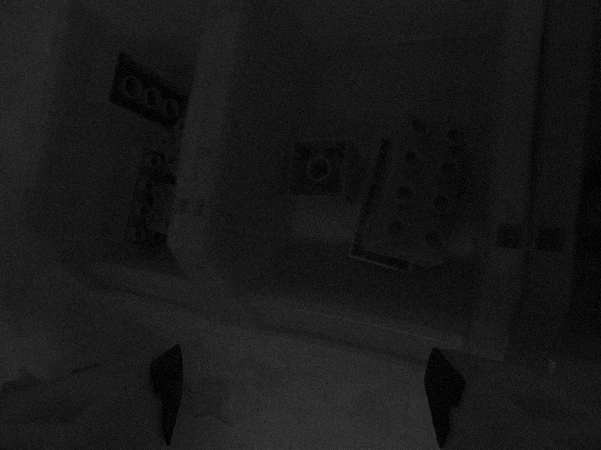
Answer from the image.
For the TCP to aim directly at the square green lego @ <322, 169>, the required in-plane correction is 0.012m to the right and 0.016m up.
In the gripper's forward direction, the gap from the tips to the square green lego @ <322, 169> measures 0.122m.
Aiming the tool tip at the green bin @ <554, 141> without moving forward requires 0.071m to the right and 0.050m up.
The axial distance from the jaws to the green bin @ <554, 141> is 0.034m.
